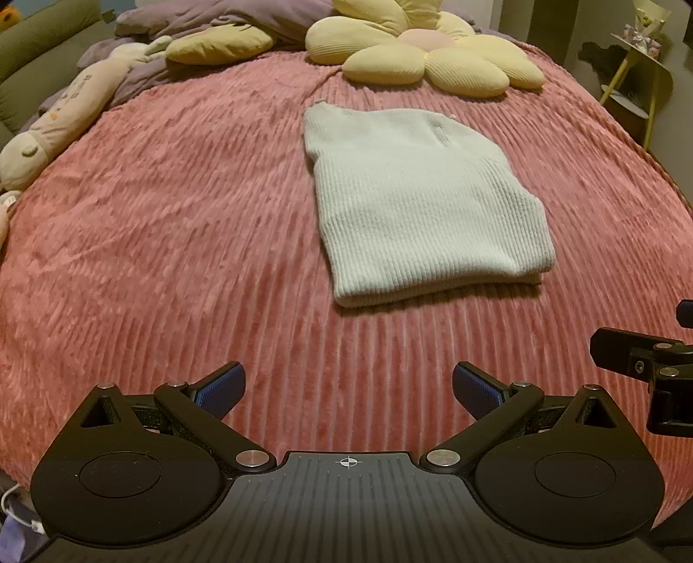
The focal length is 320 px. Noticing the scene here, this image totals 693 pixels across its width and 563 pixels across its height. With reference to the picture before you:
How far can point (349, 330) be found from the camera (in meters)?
0.252

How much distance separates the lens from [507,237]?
258 millimetres

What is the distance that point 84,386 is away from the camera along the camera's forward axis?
8.74 inches

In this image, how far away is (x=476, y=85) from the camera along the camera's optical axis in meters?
0.461

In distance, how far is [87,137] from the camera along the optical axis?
520 millimetres

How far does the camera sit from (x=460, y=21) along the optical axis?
0.648 meters

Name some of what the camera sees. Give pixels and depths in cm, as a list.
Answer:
- pink ribbed bedspread (173, 242): 31.7 cm
- white ribbed knit garment (424, 203): 27.3 cm

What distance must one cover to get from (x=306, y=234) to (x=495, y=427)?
262 mm

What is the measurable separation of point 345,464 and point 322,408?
0.545 ft

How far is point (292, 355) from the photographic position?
24.1 cm

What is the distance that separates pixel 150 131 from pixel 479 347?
2.124 ft

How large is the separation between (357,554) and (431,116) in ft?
1.415

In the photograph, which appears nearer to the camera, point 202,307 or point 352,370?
point 352,370

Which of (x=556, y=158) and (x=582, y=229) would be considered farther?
(x=556, y=158)

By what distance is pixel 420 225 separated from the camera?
0.266 m

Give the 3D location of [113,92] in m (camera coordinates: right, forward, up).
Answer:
(-0.635, 0.585, 0.528)

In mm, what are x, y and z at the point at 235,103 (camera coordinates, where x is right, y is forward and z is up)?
(-204, 499, 334)

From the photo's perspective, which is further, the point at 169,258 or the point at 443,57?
the point at 443,57
